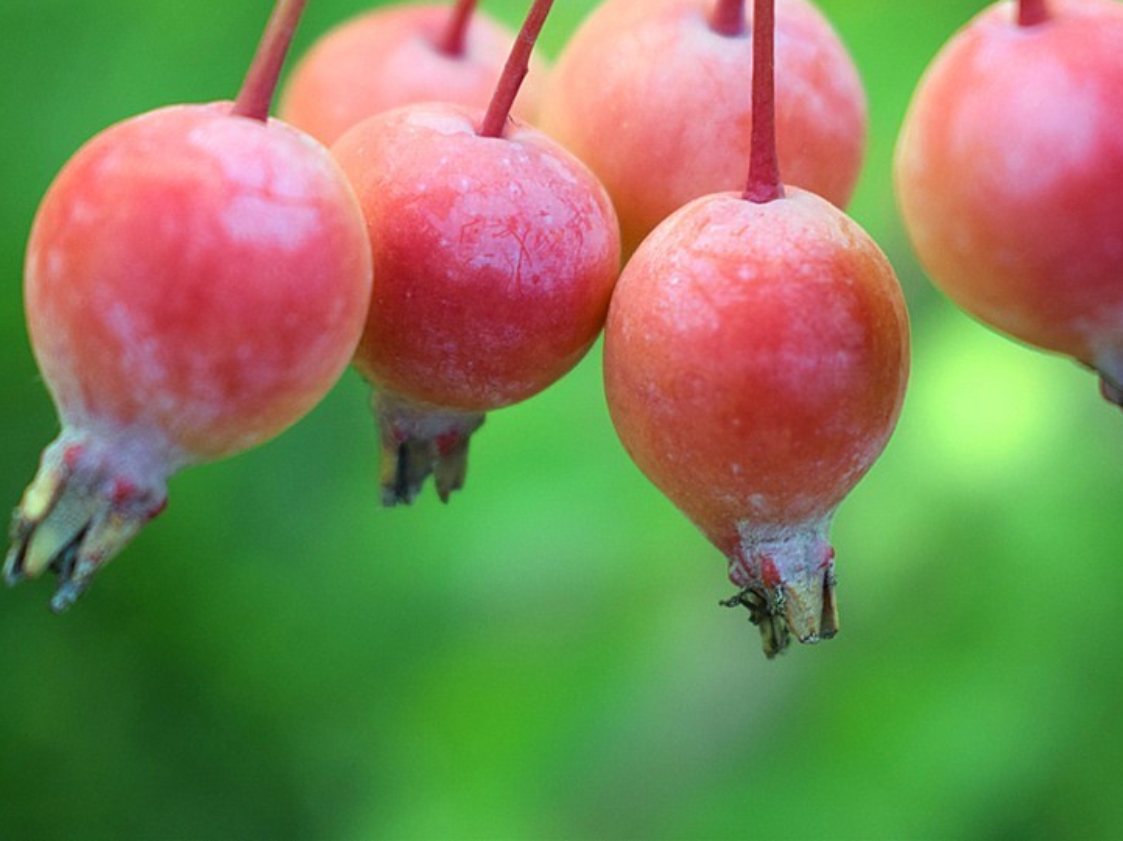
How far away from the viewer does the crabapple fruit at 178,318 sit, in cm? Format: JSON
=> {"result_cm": 10.3}
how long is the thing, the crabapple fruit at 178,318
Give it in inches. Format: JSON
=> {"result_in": 0.9}
